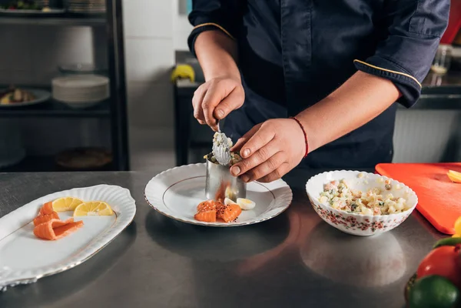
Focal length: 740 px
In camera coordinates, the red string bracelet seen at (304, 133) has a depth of 1339 mm.
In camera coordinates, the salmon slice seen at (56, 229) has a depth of 1200 mm.
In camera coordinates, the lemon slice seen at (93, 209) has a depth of 1266 mm.
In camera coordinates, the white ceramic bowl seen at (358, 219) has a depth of 1197 mm.
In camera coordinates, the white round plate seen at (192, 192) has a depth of 1389 mm.
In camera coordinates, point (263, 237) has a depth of 1237 mm.
